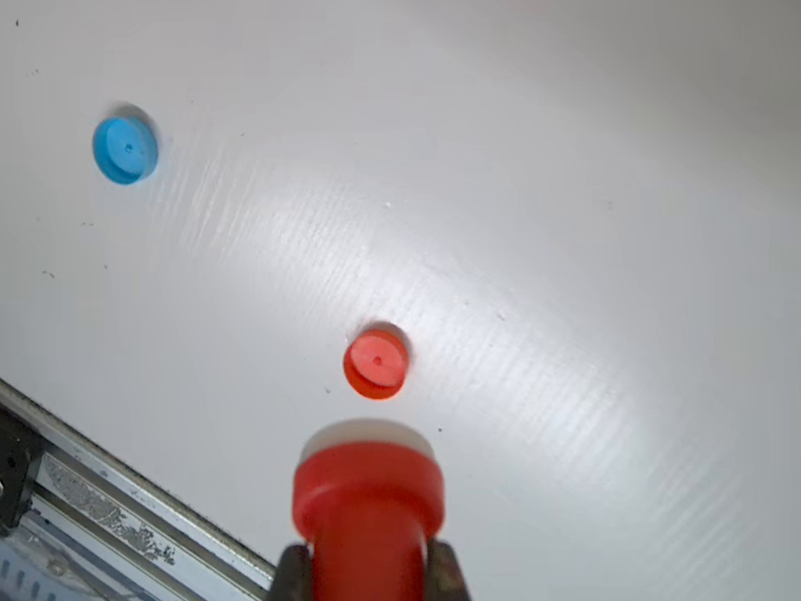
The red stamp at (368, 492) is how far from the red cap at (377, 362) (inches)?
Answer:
Estimated: 5.6 inches.
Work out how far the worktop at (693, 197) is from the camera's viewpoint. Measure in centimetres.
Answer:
The worktop at (693, 197) sits about 19.2 centimetres away.
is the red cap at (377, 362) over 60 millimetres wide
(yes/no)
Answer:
No.
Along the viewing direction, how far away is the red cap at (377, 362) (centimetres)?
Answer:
The camera is 23.6 centimetres from the red cap at (377, 362).
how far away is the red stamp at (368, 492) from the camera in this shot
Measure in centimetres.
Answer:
Maybe 9.5 centimetres.
